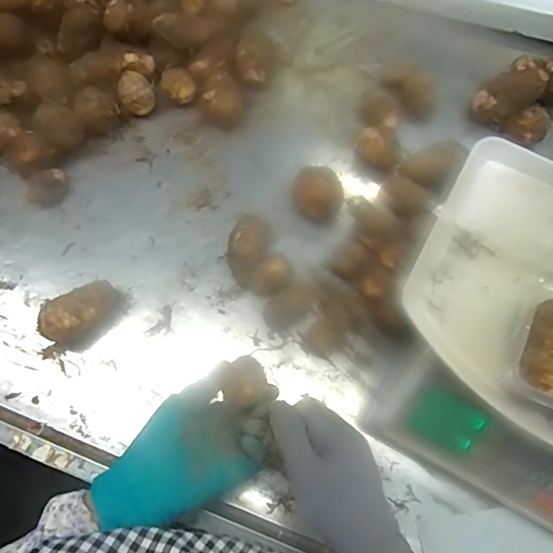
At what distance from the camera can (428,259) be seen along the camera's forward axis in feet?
1.392

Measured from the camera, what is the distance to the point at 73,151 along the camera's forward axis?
1.940 ft

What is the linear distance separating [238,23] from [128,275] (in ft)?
1.221

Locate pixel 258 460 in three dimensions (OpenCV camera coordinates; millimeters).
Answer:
(-14, 149, 383)

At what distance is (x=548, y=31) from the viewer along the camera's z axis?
0.638 m

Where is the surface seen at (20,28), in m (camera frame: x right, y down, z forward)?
(-0.319, -0.309, 0.592)

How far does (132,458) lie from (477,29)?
2.288 ft

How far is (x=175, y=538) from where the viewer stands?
29.0 cm

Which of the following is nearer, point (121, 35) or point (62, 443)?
point (62, 443)

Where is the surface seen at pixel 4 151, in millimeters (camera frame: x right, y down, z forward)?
(-331, -152, 578)

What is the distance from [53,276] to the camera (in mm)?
550

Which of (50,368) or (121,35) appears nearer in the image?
(50,368)

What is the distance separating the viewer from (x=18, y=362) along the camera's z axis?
1.685 ft

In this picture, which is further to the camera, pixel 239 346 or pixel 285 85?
pixel 285 85

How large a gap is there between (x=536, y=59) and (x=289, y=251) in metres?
0.398

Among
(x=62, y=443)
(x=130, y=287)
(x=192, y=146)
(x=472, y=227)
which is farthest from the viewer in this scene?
(x=192, y=146)

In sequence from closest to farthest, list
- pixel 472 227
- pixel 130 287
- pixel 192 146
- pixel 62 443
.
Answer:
pixel 472 227 → pixel 62 443 → pixel 130 287 → pixel 192 146

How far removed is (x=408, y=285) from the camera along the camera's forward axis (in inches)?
16.46

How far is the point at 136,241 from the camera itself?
22.09 inches

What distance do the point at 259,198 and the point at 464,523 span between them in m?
0.408

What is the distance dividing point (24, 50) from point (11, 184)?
6.94 inches

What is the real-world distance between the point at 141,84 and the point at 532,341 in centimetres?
51.9

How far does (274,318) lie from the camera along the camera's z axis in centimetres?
51.4
